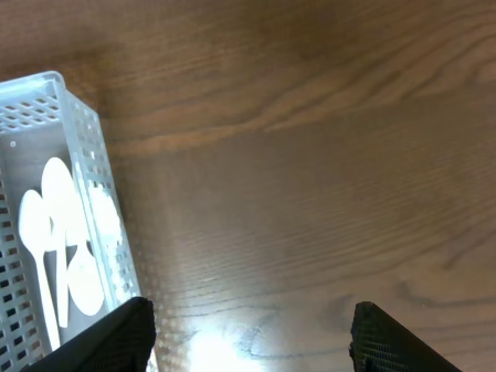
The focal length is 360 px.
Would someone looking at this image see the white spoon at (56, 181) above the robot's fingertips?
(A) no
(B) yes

B

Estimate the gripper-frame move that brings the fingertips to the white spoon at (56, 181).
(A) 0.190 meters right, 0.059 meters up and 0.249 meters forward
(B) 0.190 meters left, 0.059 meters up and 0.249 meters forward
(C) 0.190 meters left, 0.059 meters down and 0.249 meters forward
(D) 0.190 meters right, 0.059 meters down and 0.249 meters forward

C

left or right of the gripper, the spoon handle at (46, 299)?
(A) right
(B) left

B

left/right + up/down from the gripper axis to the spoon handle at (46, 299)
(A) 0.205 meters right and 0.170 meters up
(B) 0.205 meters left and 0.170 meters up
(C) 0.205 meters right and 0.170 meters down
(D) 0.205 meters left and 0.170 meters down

D

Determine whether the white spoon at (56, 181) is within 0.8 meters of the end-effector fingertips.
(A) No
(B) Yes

B

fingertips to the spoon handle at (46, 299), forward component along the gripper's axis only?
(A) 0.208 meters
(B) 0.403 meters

A

